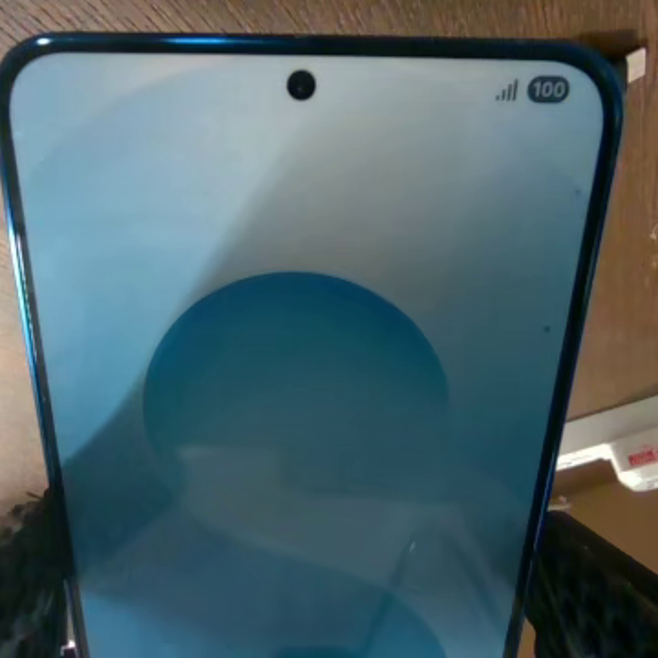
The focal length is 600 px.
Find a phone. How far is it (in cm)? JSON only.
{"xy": [304, 207], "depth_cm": 6.9}
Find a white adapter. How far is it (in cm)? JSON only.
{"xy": [633, 432], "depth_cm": 44.4}
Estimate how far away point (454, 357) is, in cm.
7.6
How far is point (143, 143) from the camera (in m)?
0.066
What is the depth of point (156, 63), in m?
0.063
